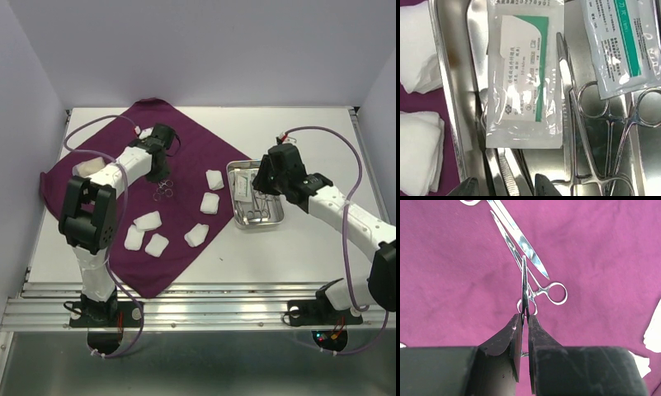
Of the surface at (461, 189) and the surface at (637, 109), the more remote from the camera is the surface at (637, 109).
From the lens, the surface at (660, 115) is about 24.5 cm away.
Along the camera's viewing axis, the surface at (637, 144) is 24.9 cm out.
